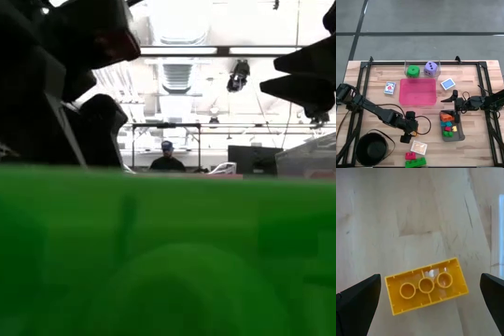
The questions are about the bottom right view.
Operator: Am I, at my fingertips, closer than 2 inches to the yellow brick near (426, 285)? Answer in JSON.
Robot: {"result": true}
